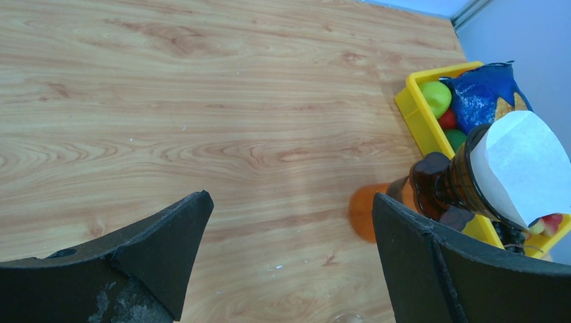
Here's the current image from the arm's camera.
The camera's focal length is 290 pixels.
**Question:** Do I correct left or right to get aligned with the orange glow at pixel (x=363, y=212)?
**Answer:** right

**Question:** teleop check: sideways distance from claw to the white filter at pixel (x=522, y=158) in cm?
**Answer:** right 20.3 cm

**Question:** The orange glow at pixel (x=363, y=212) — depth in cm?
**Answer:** roughly 41.9 cm

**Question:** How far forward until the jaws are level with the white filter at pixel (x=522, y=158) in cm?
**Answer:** roughly 8.2 cm

